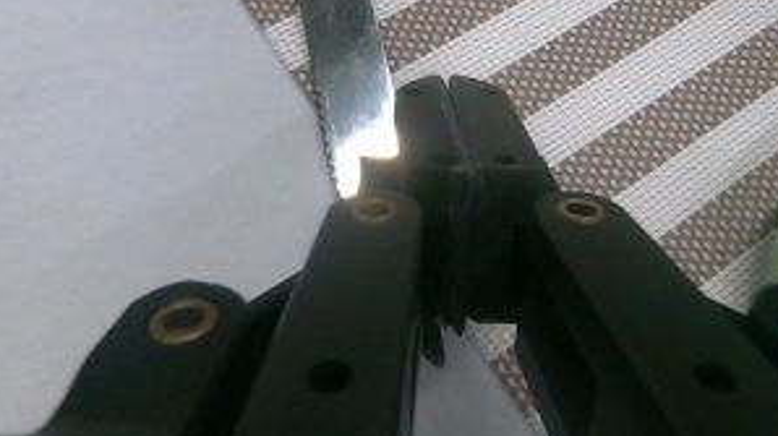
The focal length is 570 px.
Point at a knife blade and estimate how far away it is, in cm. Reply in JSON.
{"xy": [356, 92], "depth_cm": 11.1}
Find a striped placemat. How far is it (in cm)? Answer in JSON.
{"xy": [706, 11], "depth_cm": 12.2}
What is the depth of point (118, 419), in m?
0.05
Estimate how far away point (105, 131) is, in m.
0.11
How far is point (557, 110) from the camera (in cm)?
11.4
